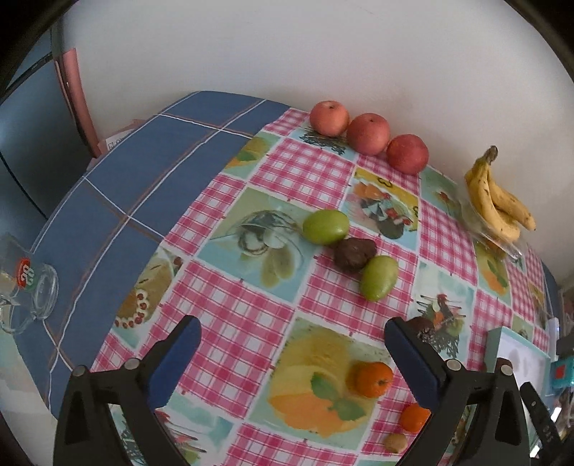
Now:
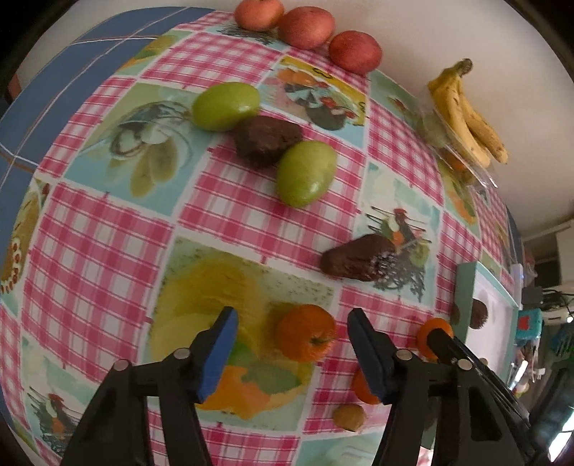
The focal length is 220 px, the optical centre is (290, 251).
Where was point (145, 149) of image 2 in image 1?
[268, 251]
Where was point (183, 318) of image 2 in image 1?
[297, 367]
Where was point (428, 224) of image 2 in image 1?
[463, 303]
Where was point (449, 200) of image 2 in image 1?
[482, 279]
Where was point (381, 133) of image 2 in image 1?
[429, 234]
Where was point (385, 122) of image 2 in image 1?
[432, 221]
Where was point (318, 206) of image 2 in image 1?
[385, 298]
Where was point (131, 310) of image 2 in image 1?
[259, 360]
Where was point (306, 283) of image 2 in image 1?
[375, 349]
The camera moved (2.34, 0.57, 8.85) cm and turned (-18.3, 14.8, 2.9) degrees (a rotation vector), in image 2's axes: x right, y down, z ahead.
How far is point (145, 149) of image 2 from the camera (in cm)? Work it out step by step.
In image 1: (268, 251)
Lens distortion: too large to triangulate
Estimated depth ≈ 12.5 cm
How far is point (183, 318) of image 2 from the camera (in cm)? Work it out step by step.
In image 1: (297, 367)
Lens distortion: too large to triangulate
Estimated depth ≈ 11.8 cm
